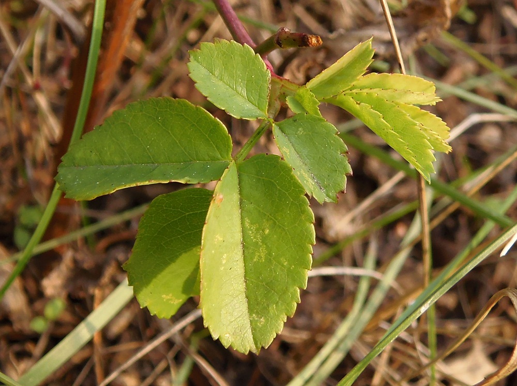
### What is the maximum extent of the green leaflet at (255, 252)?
2.6cm

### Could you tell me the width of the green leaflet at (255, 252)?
1.4cm

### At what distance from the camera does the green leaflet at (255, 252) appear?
9.4cm

